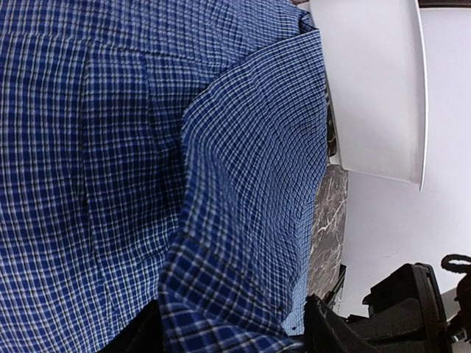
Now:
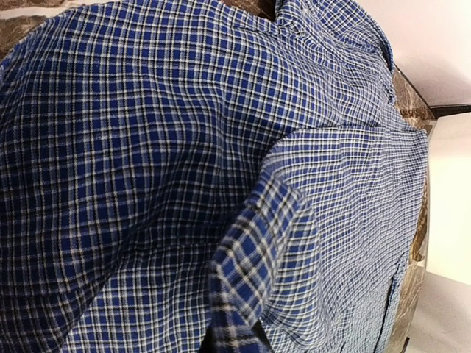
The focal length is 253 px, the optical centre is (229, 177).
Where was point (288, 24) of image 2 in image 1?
out of view
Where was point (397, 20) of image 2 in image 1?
out of view
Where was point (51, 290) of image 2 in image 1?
on the gripper
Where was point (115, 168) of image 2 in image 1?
out of view
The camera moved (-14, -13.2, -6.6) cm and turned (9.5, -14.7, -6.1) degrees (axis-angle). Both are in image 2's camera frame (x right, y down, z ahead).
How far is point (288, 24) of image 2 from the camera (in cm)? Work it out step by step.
In image 1: out of view, so can't triangulate
Depth ≈ 13.8 cm
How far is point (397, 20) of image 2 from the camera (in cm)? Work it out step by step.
In image 1: out of view, so can't triangulate
Depth ≈ 23.4 cm
